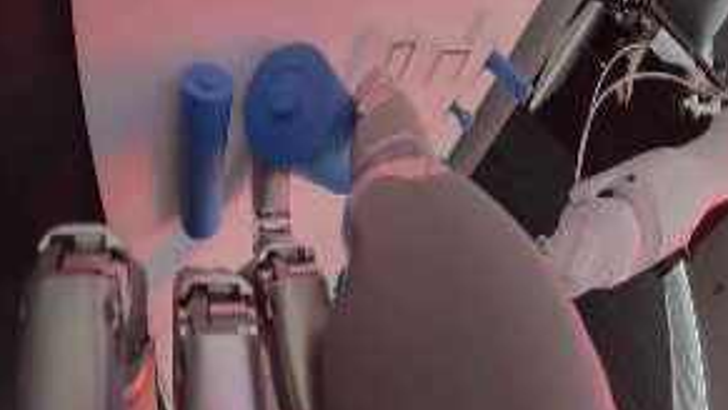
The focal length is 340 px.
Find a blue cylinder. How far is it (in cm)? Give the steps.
Pixel: (203, 146)
Edge pixels: (205, 63), (205, 236)
Apparent size = 236 - 63 = 173 px
Physical size ≈ 4.7 cm
Depth = focal length * physical size / apparent size = 340 * 4.7 / 173 = 9.2 cm
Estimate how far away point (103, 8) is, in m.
0.06
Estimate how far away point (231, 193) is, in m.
0.14
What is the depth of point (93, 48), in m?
0.06
